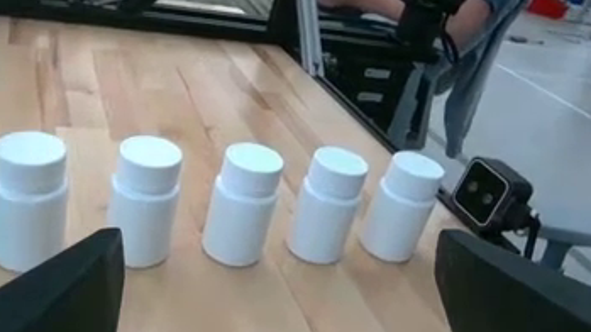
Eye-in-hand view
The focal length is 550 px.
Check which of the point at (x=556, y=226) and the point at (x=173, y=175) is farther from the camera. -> point at (x=556, y=226)
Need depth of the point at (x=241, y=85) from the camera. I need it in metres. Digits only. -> 0.623
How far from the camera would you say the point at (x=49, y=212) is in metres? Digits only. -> 0.278
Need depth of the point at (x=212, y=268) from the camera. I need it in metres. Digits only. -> 0.340
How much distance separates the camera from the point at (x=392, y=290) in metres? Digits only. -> 0.375
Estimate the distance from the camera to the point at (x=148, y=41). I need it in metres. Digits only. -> 0.671
